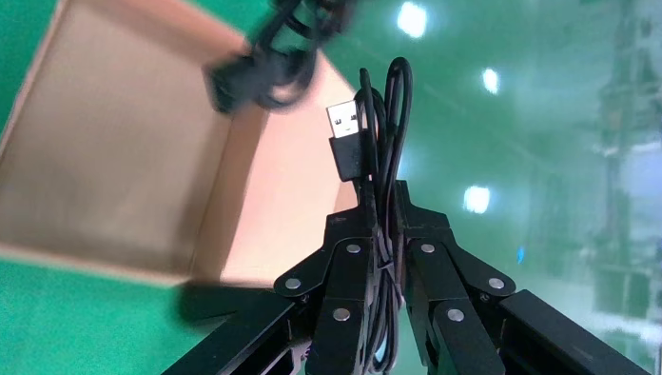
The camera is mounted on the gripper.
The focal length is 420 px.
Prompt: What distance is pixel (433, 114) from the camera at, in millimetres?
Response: 706 millimetres

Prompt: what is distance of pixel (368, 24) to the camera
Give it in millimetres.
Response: 601 millimetres

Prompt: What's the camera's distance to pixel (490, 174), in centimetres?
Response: 84.4 centimetres

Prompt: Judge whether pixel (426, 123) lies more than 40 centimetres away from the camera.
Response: Yes

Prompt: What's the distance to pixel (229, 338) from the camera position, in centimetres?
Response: 8.5 centimetres

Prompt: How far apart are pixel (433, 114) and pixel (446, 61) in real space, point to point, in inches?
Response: 4.3 inches

